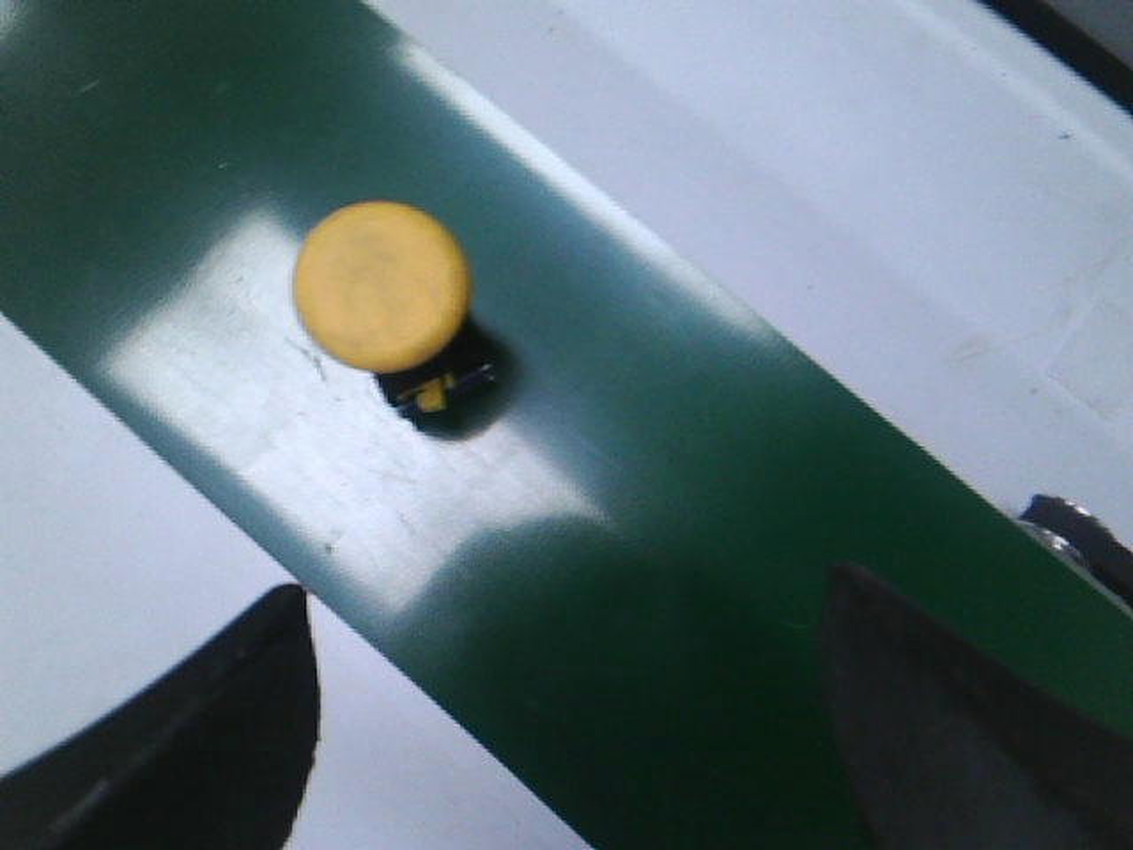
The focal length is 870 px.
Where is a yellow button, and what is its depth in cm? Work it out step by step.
Location: (383, 287)
Opposite edges: (294, 287), (470, 287)
Size in pixels = 470 - 294 = 176 px
Real size ≈ 3.7 cm
Depth = focal length * real size / size in pixels = 870 * 3.7 / 176 = 18.3 cm
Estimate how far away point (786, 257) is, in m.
0.338
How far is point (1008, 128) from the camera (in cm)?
34.9
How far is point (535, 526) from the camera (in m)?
0.252
